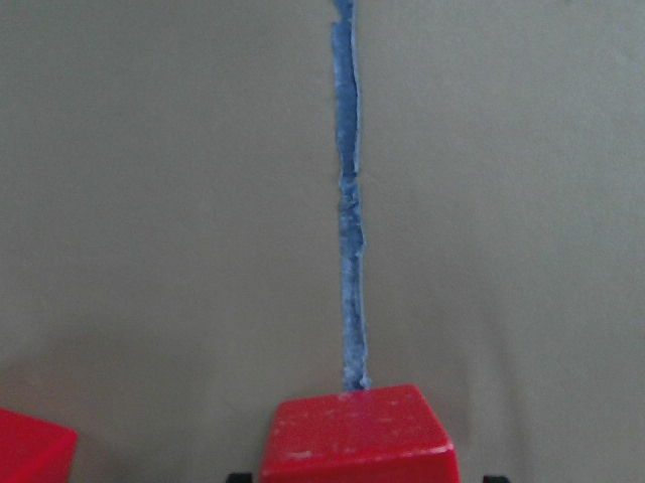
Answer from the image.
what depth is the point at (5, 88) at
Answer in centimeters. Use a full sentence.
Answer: The distance between the lens and the point at (5, 88) is 16.8 cm.
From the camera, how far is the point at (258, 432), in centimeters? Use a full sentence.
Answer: Relative to the camera, the point at (258, 432) sits at a depth of 16.8 cm.
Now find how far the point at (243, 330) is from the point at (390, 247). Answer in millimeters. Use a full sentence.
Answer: The distance from the point at (390, 247) to the point at (243, 330) is 61 mm.
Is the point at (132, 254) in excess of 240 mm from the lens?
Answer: no
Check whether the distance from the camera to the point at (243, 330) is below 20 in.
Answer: yes
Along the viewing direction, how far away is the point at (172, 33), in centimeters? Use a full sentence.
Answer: The depth of the point at (172, 33) is 16.8 cm.
